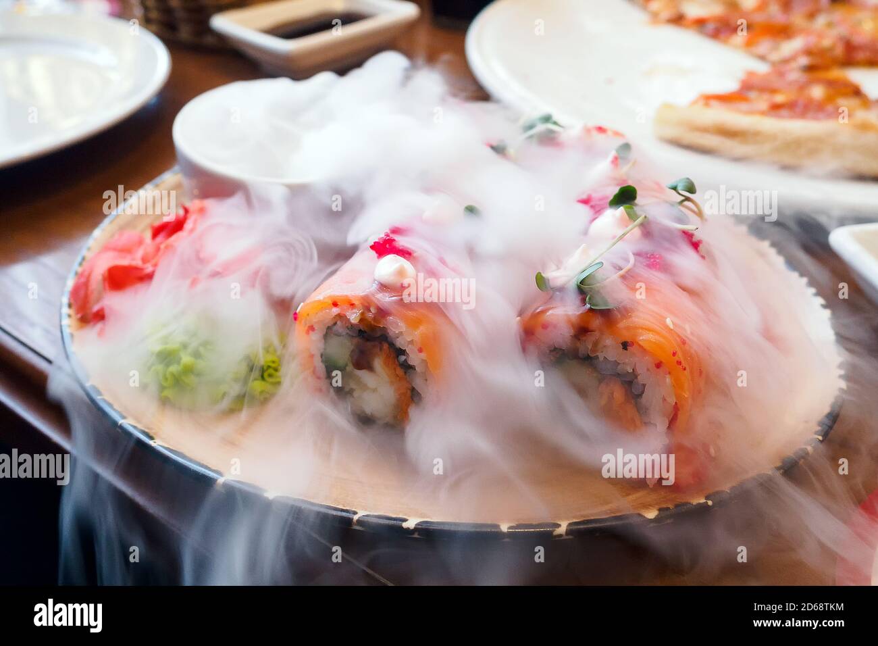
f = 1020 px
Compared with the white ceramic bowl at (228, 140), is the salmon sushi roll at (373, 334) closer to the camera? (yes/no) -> yes
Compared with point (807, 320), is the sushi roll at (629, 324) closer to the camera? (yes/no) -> yes
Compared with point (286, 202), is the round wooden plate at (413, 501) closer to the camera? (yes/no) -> yes
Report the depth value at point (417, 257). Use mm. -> 356 mm
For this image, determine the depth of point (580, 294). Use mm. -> 344 mm
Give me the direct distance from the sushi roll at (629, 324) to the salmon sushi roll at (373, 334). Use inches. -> 3.5 in
